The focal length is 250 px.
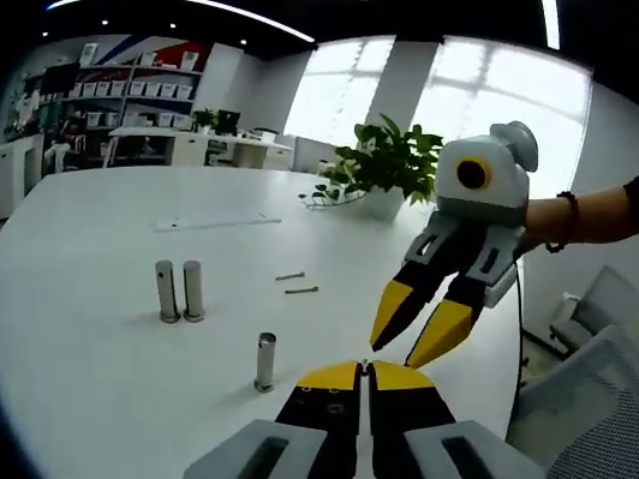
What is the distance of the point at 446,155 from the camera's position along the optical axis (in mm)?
163

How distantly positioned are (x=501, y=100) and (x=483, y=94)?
0.701 feet

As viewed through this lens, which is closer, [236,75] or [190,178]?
[190,178]

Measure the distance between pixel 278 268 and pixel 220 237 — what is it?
0.138 meters

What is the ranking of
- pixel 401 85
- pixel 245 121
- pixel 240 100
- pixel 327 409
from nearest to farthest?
pixel 327 409 < pixel 401 85 < pixel 240 100 < pixel 245 121

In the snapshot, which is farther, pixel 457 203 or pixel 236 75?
pixel 236 75

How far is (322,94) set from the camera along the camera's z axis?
377.4cm

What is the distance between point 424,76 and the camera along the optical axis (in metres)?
2.380

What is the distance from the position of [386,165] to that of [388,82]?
8.990 feet

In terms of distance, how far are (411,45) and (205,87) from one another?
4082mm

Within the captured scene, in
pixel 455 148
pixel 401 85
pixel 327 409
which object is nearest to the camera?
pixel 327 409

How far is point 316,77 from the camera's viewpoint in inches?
152.90

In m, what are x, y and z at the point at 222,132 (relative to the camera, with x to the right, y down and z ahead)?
(-1.478, -1.570, 3.363)

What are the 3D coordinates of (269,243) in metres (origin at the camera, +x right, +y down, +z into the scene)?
(-0.095, 0.006, 0.480)

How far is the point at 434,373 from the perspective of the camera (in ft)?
0.824

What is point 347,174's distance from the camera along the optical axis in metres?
0.830

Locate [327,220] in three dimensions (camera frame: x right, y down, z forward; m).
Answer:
(0.021, -0.053, 0.700)

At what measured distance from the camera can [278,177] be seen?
1.112 m

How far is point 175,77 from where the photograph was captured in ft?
12.337

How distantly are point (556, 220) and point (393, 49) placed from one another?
3624 mm

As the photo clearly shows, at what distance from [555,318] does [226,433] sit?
2021 millimetres

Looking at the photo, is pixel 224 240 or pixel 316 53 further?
pixel 316 53

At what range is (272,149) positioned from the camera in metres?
3.345
